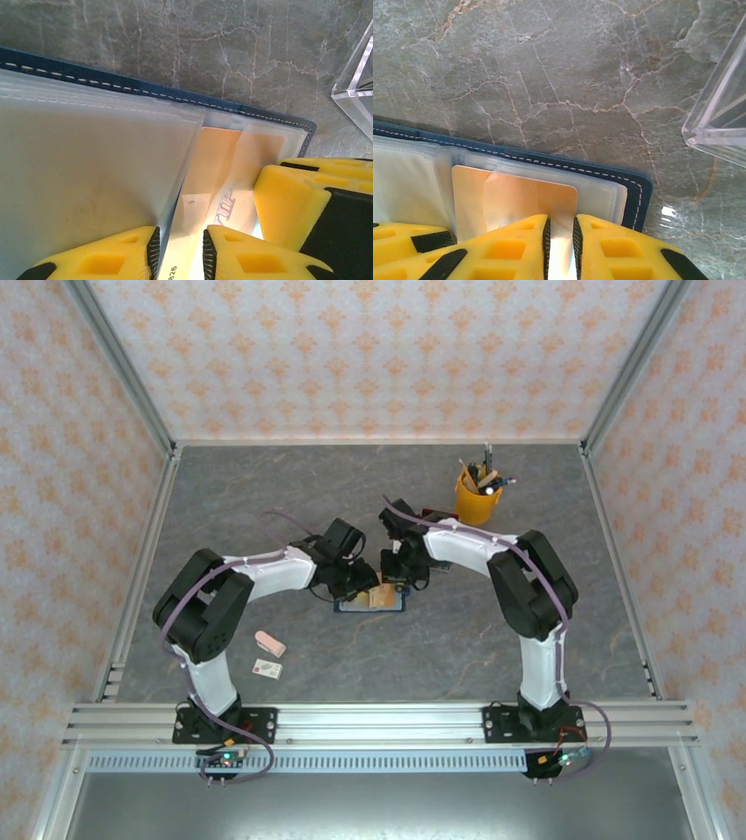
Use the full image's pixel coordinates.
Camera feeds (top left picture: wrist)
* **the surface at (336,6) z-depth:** 0.113 meters
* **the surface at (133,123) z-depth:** 0.071 meters
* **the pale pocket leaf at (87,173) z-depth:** 0.067 meters
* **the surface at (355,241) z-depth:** 0.072 meters
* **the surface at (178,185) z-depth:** 0.088 meters
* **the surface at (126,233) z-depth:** 0.081 meters
